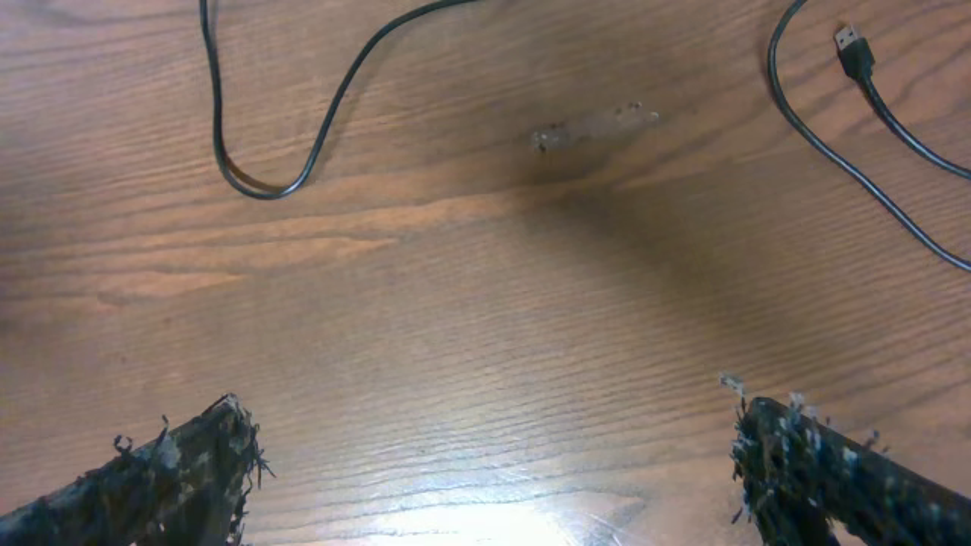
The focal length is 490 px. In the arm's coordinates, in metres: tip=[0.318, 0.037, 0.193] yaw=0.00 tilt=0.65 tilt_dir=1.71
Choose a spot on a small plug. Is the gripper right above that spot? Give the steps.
Small plug: pixel (857, 59)
Spot straight below the gripper: (516, 402)
Gap right in the image ≈ 0.211 m
Gap up in the image ≈ 0.206 m
Image right, in the arm's axes = (cos(yaw), sin(yaw)) = (cos(0.00), sin(0.00)) = (1.000, 0.000)
Image up, in the arm's axes = (-sin(yaw), cos(yaw)) = (0.000, 1.000)
Move = gap right · image right + gap up · image up = 0.211 · (1.000, 0.000) + 0.206 · (0.000, 1.000) = (0.211, 0.206) m
New position = tip + move = (0.318, 0.037) + (0.211, 0.206) = (0.529, 0.243) m
Distance to move = √(0.211² + 0.206²) = 0.295 m
Lined up (within 0.02 m)? 0.295 ≥ 0.02, so no
